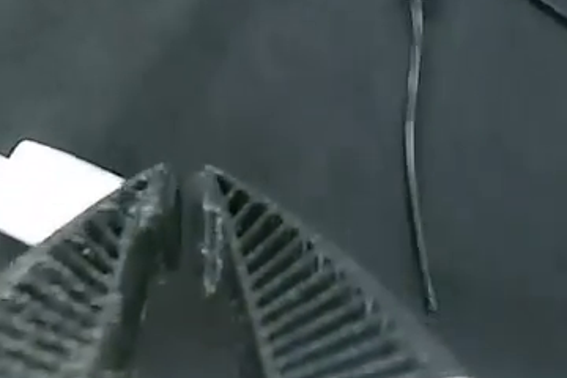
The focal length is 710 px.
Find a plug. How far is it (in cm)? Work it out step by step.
Location: (37, 189)
Edge pixels: (23, 241), (63, 151)
Apparent span = sqrt((63 - 23)^2 + (241 - 151)^2) = 98 px
Real span: about 3.3 cm
Depth = focal length * real span / apparent span = 710 * 3.3 / 98 = 23.9 cm
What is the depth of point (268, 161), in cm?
27.7
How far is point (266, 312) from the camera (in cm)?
9.7
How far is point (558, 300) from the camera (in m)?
0.276
